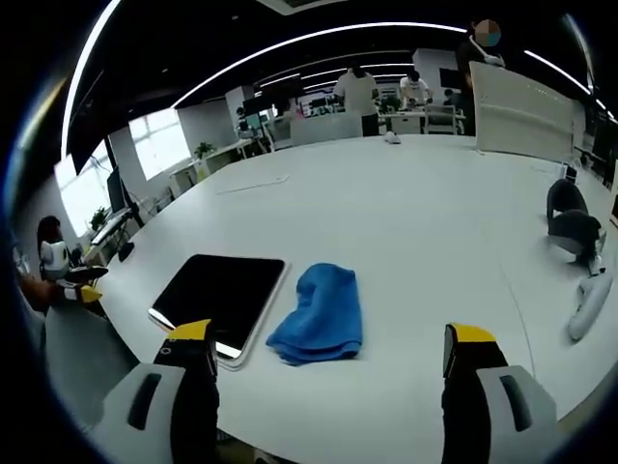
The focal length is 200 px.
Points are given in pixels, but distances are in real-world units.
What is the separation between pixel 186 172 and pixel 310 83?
4.035 m

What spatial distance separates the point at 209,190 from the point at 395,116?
8.009 feet

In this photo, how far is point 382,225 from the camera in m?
0.305

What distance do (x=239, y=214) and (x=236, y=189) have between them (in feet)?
0.776

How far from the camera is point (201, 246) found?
37.5cm

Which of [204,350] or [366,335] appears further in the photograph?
[366,335]

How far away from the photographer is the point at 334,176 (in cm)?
52.9

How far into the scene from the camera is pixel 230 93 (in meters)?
4.478

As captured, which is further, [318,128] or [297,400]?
[318,128]

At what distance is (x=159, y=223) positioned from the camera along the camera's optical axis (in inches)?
24.16

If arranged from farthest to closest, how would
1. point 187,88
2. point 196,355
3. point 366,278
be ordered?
point 187,88 → point 366,278 → point 196,355

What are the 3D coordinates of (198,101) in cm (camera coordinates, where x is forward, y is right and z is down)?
(416.0, -356.1, -388.1)

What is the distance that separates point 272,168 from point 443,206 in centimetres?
64.4

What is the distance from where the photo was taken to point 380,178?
1.497 ft

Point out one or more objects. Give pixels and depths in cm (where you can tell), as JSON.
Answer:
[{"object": "blue cleaning cloth", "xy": [319, 314], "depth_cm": 18.1}, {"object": "white table", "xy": [424, 222], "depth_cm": 28.7}, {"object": "mirror", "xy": [220, 290]}]

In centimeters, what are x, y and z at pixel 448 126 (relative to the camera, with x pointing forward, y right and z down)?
(202.6, 170.4, -145.5)

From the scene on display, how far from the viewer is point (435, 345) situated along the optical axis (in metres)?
0.144

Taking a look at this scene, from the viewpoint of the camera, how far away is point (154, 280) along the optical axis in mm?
313
